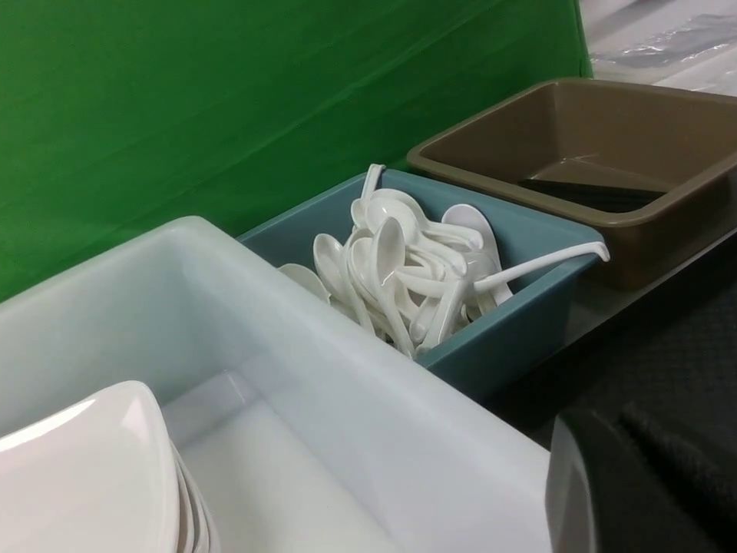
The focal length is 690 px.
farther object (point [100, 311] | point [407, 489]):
point [100, 311]
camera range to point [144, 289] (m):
0.58
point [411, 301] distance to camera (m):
0.54
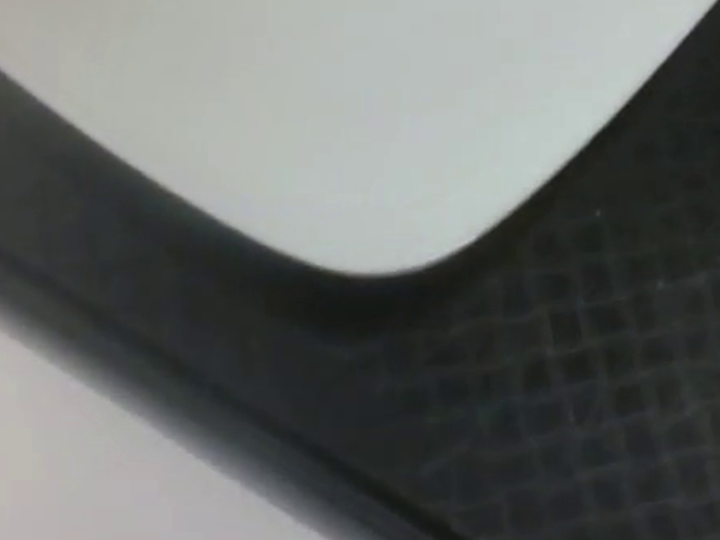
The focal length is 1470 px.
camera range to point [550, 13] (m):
0.37
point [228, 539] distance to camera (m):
0.35
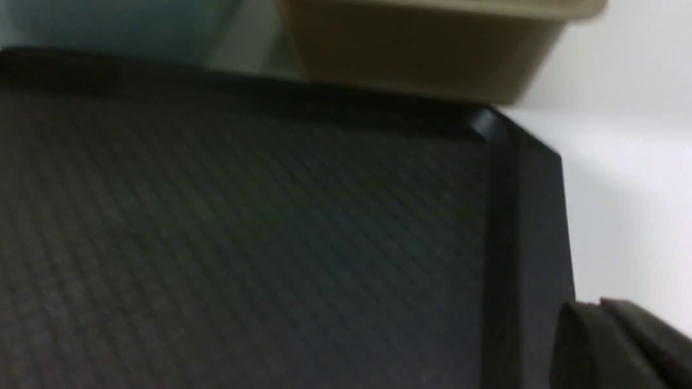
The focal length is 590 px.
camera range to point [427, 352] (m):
0.26
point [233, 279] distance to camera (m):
0.30
